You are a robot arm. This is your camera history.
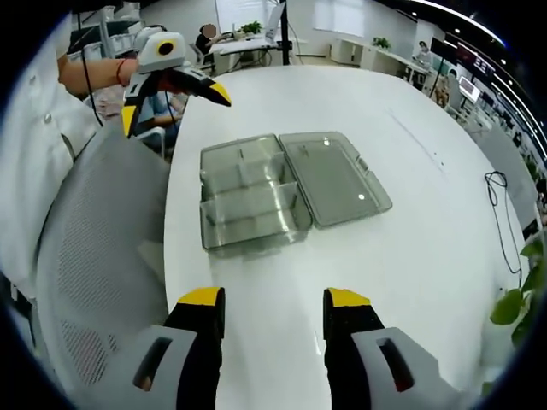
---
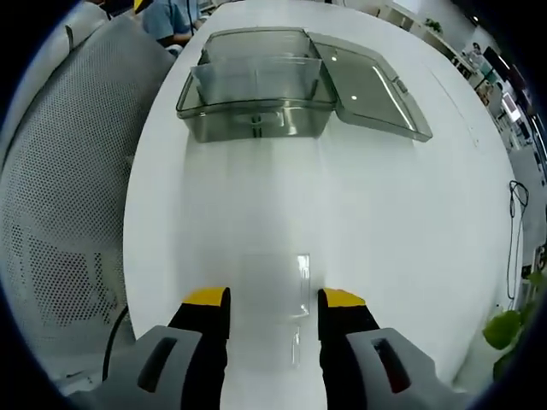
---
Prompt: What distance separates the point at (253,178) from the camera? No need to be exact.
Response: 138 millimeters

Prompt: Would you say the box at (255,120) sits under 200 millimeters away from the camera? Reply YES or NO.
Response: YES

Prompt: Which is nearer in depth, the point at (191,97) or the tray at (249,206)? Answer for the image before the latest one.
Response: the tray at (249,206)

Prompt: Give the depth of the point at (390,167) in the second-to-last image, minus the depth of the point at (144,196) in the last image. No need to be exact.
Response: 143 millimeters

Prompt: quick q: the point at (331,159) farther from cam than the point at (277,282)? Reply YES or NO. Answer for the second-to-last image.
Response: YES

